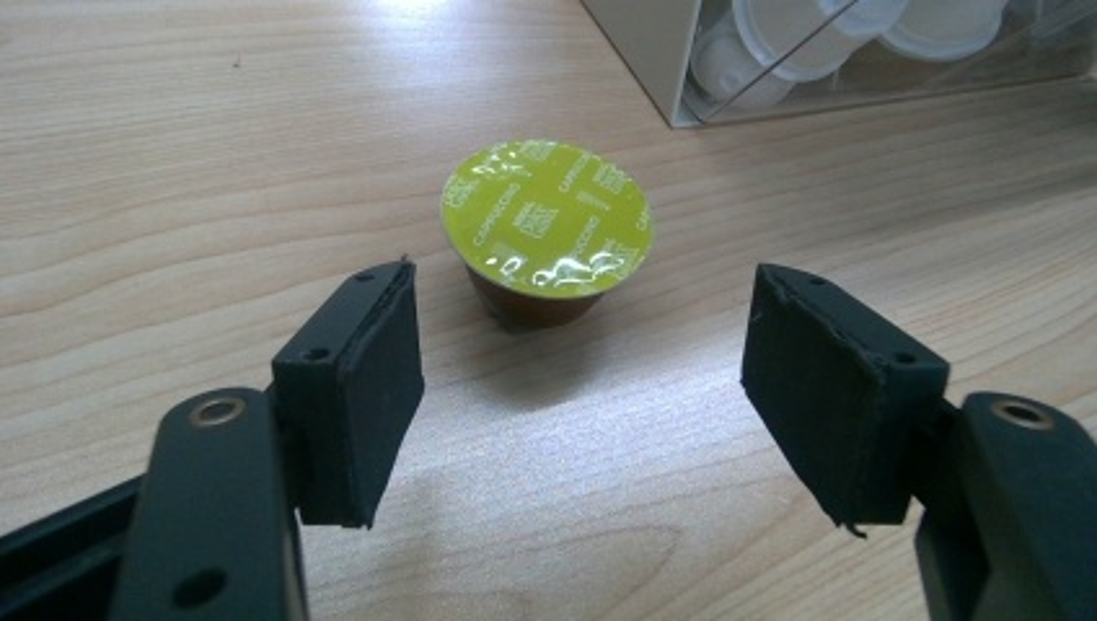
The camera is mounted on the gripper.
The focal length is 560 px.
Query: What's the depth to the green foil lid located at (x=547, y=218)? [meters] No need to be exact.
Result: 0.14m.
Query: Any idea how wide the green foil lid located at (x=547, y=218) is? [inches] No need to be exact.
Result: 2in.
